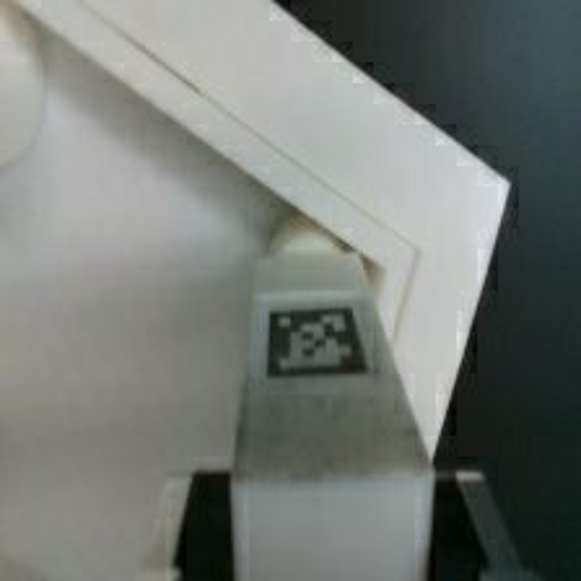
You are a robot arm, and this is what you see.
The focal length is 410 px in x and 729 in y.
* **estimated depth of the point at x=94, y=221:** 147 mm.
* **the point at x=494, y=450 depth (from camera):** 163 mm.
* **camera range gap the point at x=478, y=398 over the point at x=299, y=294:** 65 mm.
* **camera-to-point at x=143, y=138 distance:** 143 mm.
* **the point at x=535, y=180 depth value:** 148 mm.
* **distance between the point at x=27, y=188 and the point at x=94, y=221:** 24 mm.
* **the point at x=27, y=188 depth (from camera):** 145 mm.
